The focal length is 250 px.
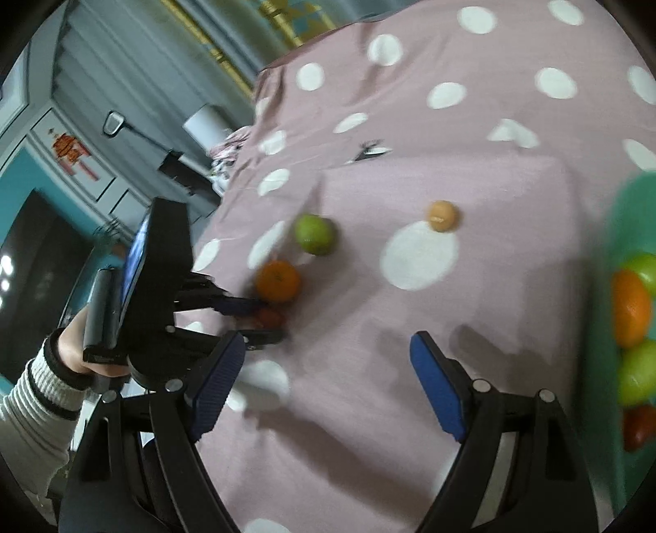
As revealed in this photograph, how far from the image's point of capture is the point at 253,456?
141 millimetres

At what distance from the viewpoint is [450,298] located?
16.6 cm

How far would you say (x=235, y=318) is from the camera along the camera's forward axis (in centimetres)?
25.2

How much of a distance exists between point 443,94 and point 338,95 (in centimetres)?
23.7

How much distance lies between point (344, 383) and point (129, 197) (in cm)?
257.9

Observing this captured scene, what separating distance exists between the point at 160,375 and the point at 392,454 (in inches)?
6.23

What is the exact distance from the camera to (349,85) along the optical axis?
0.428 m

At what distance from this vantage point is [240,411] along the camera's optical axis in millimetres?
169

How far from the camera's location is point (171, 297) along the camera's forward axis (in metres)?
0.119

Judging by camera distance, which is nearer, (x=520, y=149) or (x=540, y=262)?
(x=540, y=262)

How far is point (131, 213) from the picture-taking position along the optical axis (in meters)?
1.778

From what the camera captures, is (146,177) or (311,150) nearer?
(311,150)

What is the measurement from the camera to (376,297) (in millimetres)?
207

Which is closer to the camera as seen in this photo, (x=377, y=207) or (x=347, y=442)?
(x=347, y=442)

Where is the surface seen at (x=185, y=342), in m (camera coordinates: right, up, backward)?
(-0.108, -0.056, -0.160)

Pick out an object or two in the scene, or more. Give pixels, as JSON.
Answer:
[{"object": "green bowl", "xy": [634, 197]}]

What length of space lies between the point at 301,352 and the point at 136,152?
2202mm

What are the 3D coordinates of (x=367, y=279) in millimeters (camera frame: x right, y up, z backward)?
(34, -10, -222)
